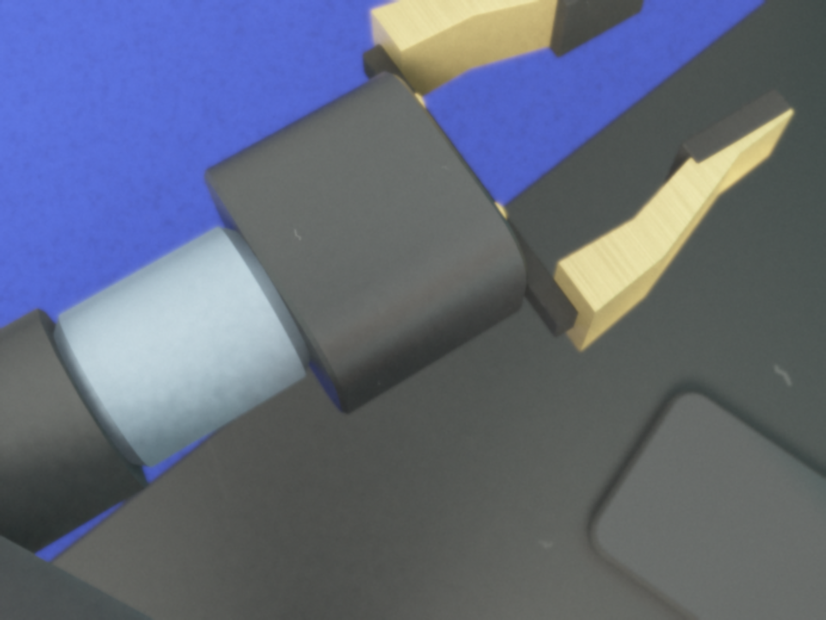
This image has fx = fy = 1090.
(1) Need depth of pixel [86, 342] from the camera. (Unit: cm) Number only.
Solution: 23.4
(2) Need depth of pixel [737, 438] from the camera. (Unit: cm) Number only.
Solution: 42.6
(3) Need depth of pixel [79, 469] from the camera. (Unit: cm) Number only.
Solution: 23.0
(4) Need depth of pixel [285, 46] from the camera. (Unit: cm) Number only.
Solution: 130.3
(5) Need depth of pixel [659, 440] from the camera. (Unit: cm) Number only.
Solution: 42.4
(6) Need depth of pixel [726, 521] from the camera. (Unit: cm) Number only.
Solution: 41.7
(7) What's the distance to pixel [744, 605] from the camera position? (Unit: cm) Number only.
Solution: 40.9
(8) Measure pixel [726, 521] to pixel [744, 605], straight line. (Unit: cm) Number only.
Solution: 3.1
